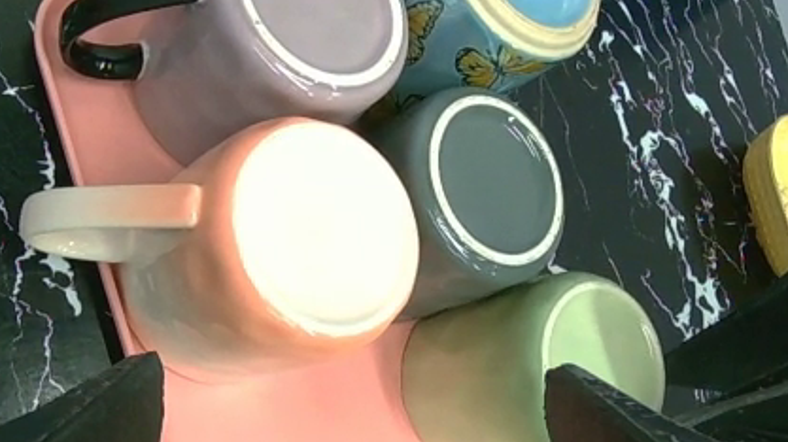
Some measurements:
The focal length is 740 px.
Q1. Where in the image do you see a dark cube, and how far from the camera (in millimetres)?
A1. not in frame

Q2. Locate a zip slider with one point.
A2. can't see any zip slider

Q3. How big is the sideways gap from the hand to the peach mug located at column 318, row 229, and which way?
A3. left by 14 millimetres

